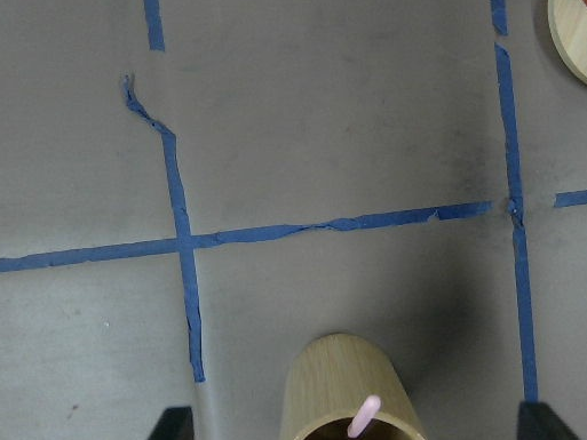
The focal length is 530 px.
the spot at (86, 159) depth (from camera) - 37.3 cm
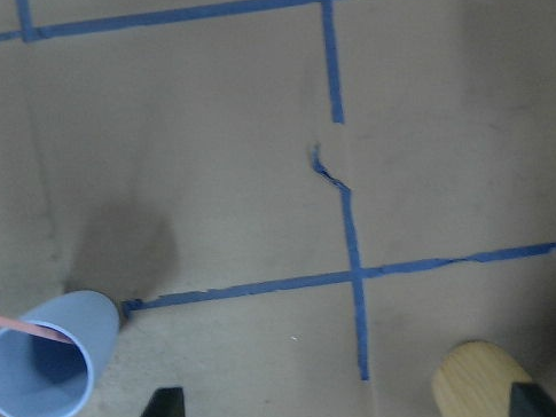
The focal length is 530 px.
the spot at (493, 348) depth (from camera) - 45.8 cm
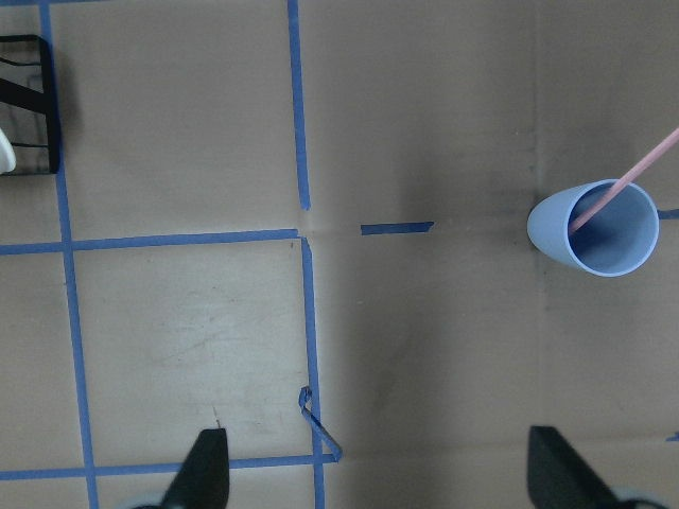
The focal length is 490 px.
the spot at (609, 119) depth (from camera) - 48.8 cm
